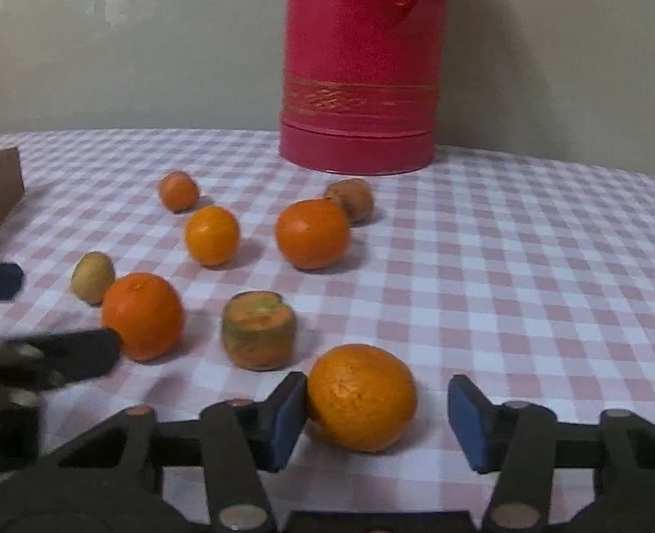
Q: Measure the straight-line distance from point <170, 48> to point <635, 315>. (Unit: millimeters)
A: 523 mm.
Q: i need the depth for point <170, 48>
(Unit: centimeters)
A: 47.6 cm.
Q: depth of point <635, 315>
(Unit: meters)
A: 0.208 m.
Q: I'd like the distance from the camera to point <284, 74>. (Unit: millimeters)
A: 375 mm.
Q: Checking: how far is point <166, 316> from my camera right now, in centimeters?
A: 17.8 cm.
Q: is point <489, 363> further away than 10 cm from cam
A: Yes.
